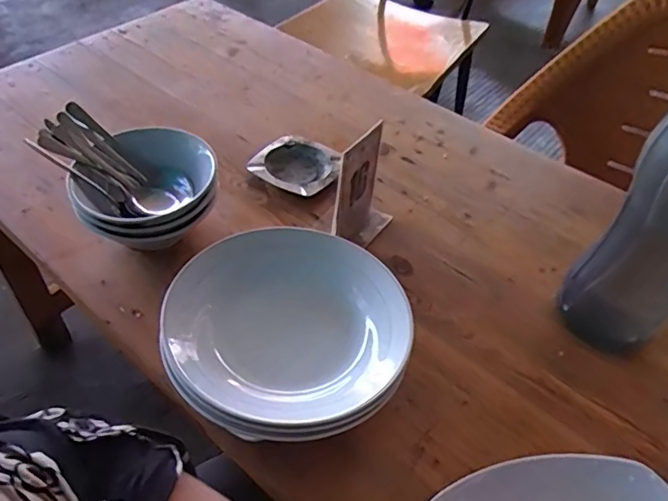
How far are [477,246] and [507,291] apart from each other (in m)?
0.07

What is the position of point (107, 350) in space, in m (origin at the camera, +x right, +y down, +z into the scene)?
(-0.514, 0.227, 1.191)

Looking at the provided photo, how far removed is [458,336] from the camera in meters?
0.56

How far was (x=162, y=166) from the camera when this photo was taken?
0.61 metres

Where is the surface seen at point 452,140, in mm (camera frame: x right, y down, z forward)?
(163, -152, 814)

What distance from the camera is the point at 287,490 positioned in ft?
1.54

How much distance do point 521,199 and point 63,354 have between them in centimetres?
100.4

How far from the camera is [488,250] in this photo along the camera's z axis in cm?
66.4

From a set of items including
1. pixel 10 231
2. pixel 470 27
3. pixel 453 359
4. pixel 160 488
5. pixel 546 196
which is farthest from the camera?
pixel 470 27

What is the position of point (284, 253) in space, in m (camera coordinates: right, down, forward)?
(-0.050, 0.003, 0.549)

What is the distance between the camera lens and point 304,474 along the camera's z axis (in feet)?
1.55

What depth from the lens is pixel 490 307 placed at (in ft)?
1.97

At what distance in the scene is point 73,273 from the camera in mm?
588

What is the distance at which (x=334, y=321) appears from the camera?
0.51 m

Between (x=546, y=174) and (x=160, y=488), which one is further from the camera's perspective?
(x=546, y=174)

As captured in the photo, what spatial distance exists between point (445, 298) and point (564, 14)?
1998 mm

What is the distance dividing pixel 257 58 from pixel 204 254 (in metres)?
0.48

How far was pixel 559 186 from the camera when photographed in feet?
2.47

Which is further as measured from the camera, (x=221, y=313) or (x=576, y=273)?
(x=576, y=273)

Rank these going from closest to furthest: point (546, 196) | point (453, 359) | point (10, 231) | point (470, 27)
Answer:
1. point (453, 359)
2. point (10, 231)
3. point (546, 196)
4. point (470, 27)

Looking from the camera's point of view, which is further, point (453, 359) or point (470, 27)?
point (470, 27)

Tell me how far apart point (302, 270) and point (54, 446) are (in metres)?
0.31

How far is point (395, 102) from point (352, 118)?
0.09 m
